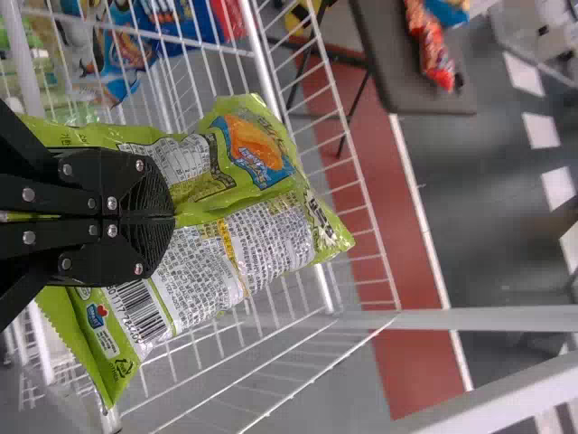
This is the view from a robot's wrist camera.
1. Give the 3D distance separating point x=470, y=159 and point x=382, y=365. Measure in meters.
2.265 meters
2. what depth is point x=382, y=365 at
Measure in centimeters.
197.5 centimeters
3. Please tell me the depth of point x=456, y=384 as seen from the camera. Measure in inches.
94.5 inches
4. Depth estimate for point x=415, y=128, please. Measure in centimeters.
273.8 centimeters
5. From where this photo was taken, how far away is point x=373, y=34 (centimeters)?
103.9 centimeters
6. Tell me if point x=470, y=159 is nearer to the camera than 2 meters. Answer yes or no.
No
